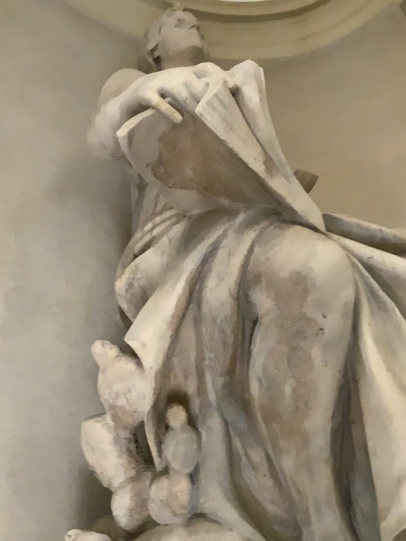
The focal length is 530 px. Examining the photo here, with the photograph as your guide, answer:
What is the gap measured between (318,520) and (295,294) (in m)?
0.64

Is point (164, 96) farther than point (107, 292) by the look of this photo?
No

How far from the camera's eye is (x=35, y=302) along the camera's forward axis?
2.11m

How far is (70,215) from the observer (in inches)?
98.7

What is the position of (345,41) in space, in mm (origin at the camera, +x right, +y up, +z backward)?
(1066, 1710, -3984)

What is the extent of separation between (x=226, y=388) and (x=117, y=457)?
0.37 metres

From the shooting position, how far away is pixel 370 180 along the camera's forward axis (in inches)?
134

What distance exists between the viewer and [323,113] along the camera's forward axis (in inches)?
148

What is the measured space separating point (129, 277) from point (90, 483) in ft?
2.68

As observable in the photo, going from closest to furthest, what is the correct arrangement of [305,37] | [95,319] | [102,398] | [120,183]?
[102,398]
[95,319]
[120,183]
[305,37]

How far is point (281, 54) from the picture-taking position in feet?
13.4

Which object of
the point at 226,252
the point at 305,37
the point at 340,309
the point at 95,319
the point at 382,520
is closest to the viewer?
the point at 382,520

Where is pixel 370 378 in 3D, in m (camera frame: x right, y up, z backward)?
(0.40, -0.26, -1.26)

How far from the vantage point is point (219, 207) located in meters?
1.62

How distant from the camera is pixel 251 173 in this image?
56.1 inches

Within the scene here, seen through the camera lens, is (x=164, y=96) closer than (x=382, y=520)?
No

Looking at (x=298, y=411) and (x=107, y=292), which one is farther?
(x=107, y=292)

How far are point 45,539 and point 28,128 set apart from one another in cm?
180

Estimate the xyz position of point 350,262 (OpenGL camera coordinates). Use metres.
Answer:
(0.38, 0.02, -1.38)

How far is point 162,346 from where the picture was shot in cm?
135

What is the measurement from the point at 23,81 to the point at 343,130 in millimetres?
2104

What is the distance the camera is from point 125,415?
57.8 inches

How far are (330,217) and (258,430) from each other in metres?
0.69
